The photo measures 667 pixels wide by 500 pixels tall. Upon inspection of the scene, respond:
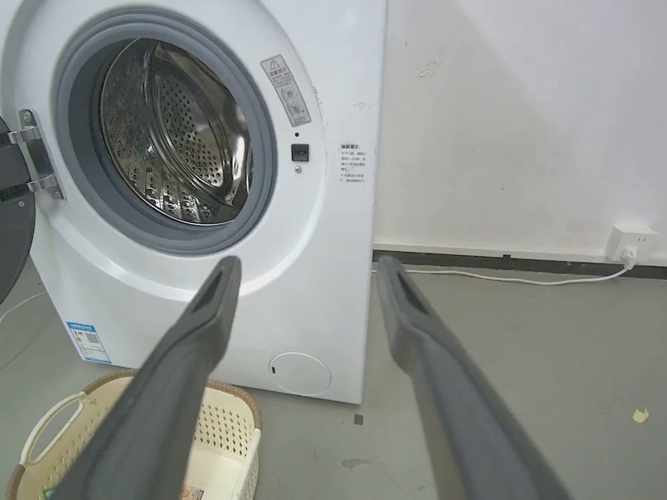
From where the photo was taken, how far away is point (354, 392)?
60.9 centimetres

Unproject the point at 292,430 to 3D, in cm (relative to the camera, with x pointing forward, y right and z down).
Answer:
(61.0, -7.4, 32.4)

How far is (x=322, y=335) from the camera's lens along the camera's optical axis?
0.549 m

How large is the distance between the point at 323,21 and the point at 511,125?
0.670m

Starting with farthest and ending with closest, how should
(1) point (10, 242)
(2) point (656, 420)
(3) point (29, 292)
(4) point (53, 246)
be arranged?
1. (3) point (29, 292)
2. (2) point (656, 420)
3. (4) point (53, 246)
4. (1) point (10, 242)

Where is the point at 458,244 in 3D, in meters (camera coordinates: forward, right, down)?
(1.021, 0.357, -0.016)

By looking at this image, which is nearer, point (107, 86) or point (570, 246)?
point (107, 86)

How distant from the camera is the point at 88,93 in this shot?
457 millimetres

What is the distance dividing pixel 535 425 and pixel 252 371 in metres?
0.509

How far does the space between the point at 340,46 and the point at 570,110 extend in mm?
717

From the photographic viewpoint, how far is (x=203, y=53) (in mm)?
376

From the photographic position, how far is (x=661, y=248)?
0.954 metres

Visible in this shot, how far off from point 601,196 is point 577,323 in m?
0.326

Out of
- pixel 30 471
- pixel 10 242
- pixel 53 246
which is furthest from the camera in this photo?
pixel 53 246

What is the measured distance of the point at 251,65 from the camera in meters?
0.382

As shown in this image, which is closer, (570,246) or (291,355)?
(291,355)

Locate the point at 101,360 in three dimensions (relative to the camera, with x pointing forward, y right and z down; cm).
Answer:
(67.5, -48.9, 23.4)

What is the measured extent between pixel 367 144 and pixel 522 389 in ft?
1.932

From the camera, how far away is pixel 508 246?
1.005 meters

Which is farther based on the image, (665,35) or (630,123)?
(630,123)

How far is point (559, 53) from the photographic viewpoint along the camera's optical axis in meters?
0.762

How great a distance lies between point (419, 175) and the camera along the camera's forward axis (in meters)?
0.933

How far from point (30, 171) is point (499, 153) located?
97.2cm
